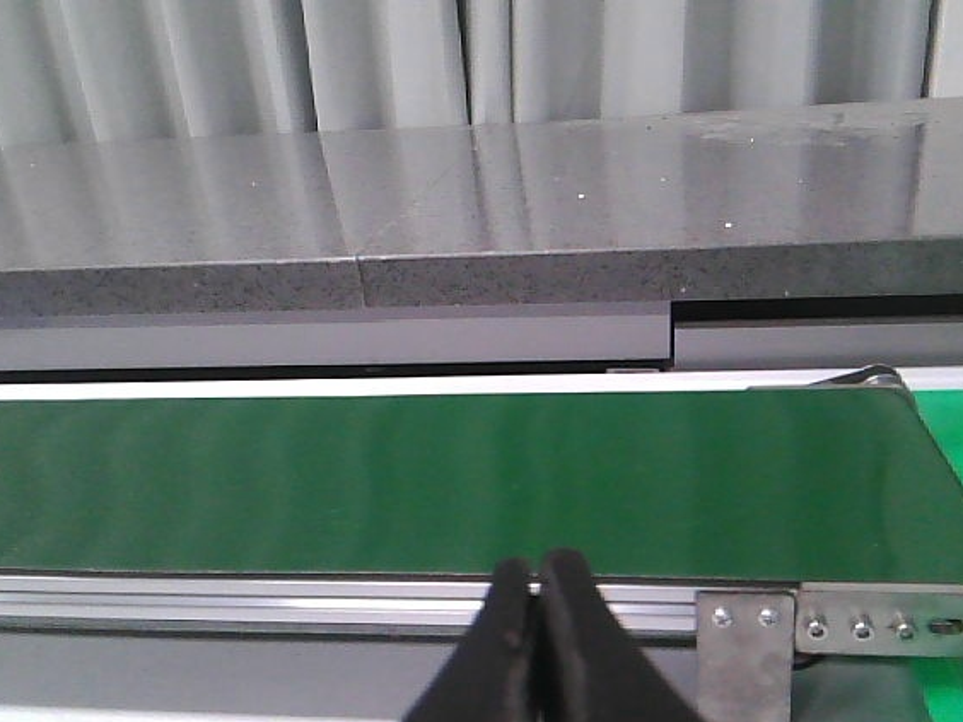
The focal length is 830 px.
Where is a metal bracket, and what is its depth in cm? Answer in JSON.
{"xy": [743, 627], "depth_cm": 28.7}
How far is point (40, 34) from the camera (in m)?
1.204
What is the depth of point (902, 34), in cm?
103.8
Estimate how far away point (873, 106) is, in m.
1.029
